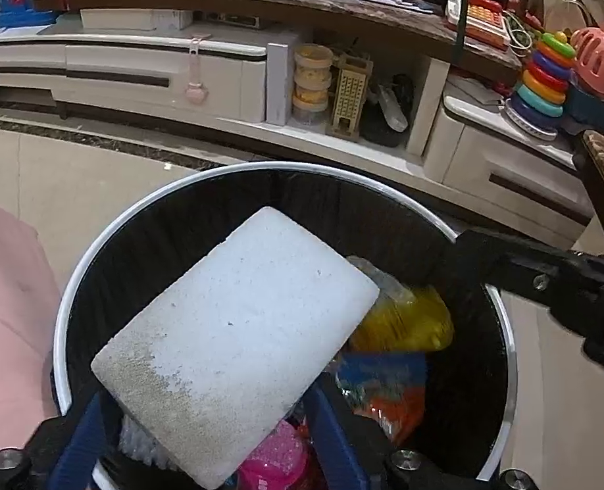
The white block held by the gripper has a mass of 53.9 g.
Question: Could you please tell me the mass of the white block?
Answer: 53.9 g

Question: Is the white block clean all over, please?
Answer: No, part of its surface is stained a greyish brown.

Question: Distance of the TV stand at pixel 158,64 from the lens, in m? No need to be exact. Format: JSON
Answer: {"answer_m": 0.91}

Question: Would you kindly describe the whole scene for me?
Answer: A gripper holds a white rectangular block with a dirty, greyish corner over a round, dark-lined bin with colorful items inside. Behind it is a long, pale cabinet with drawers and an open shelf, standing on a tiled floor. Colorful toys can be seen at the upper right.

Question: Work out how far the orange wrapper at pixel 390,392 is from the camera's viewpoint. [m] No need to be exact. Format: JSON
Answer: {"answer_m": 0.18}

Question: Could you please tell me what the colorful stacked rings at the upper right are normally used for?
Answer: They are normally used as a stacking toy for young children.

